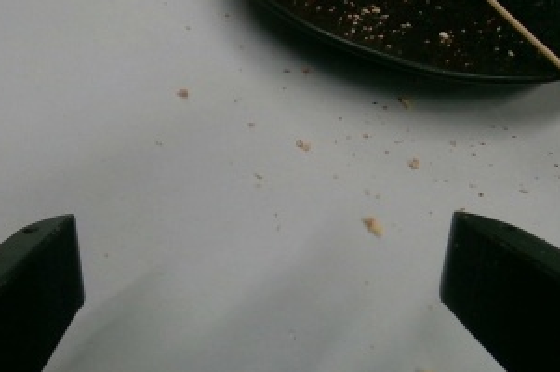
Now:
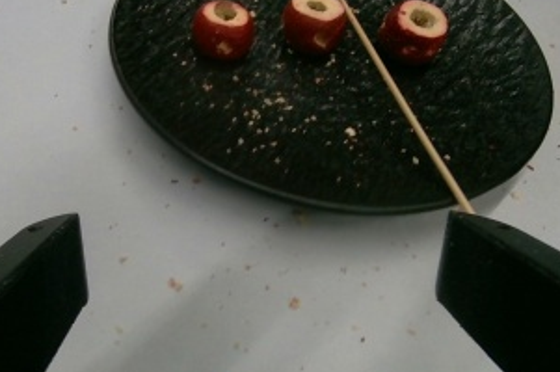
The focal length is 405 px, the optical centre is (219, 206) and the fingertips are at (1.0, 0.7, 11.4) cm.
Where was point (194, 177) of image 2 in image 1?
[305, 68]
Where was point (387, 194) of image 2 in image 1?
[496, 70]
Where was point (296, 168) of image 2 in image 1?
[407, 52]
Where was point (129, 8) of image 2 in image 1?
out of view
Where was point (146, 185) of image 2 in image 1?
[261, 71]
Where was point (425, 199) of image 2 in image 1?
[532, 74]
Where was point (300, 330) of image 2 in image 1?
[423, 184]
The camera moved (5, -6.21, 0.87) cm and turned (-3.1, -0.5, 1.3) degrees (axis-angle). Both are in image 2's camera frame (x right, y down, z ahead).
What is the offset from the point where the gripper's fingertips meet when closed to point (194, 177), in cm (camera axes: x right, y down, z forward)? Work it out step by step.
In image 1: (305, 68)
Lens distortion: small
Without the rotation = (305, 68) rotated by (3.1, 0.5, -1.3) degrees = (307, 41)
Parallax in y = 41 - 177 = -136 px
Pixels from centre = 41 - 206 = -165 px
Depth = (focal length × move down - pixels from centre × move ahead) / parallax = (405 × (-6.21) - (-165) × 0.87) / (-136) = (-2515.05 - (-143.55)) / (-136) = -2371.5 / (-136) = 17.4 cm
Right of the camera = (x - centre x) × depth / focal length = (194 - 219) × 17.4 / 405 = -1.1 cm
Down from the camera = (y - centre y) × depth / focal length = (177 - 206) × 17.4 / 405 = -1.2 cm
Offset = (right, down, depth) - fingertips = (-1.1, -1.2, 17.4) - (1.0, 0.7, 11.4) = (-2.1, -1.9, 6.0) cm
If I closed now, would that point be between the fingertips? no
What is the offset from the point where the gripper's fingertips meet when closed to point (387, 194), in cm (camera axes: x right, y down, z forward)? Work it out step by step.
In image 1: (496, 70)
Lens distortion: small
Without the rotation = (496, 70) rotated by (3.1, 0.5, -1.3) degrees = (503, 38)
Parallax in y = 38 - 194 = -156 px
Pixels from centre = 38 - 206 = -168 px
Depth = (focal length × move down - pixels from centre × move ahead) / parallax = (405 × (-6.21) - (-168) × 0.87) / (-156) = (-2515.05 - (-146.16)) / (-156) = -2368.89 / (-156) = 15.2 cm
Right of the camera = (x - centre x) × depth / focal length = (387 - 219) × 15.2 / 405 = 6.3 cm
Down from the camera = (y - centre y) × depth / focal length = (194 - 206) × 15.2 / 405 = -0.5 cm
Offset = (right, down, depth) - fingertips = (6.3, -0.5, 15.2) - (1.0, 0.7, 11.4) = (5.3, -1.2, 3.8) cm
If I closed now, would that point be between the fingertips? no
